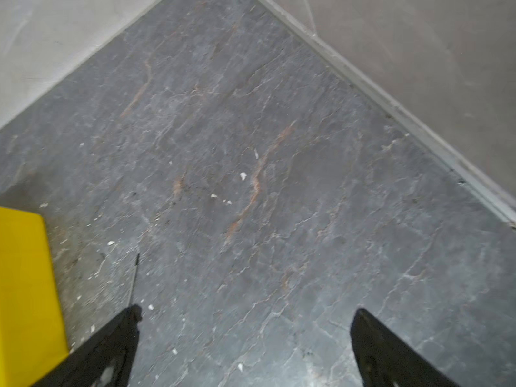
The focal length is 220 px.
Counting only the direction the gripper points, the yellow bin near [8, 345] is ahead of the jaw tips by 7.4 cm.
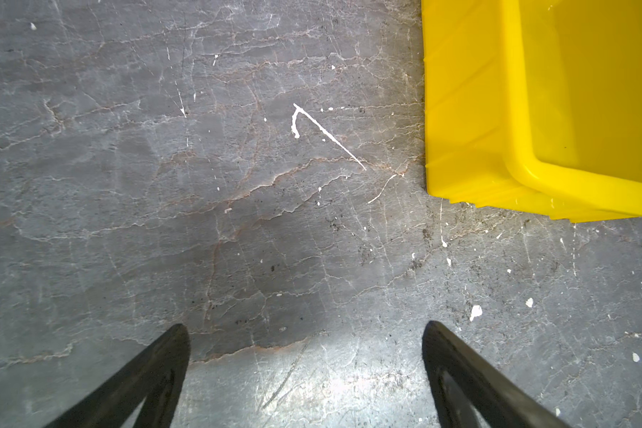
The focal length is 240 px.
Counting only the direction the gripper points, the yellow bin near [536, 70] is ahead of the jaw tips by 20.3 cm.
